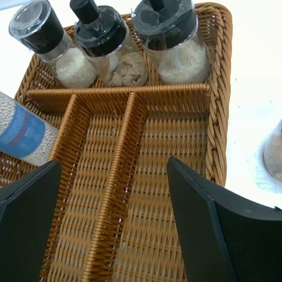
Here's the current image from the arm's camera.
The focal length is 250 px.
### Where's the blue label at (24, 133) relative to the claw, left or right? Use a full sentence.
Horizontally, the blue label at (24, 133) is offset from the gripper to the left.

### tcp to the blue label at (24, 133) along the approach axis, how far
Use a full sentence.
To be level with the blue label at (24, 133), the gripper must still advance 3.9in.

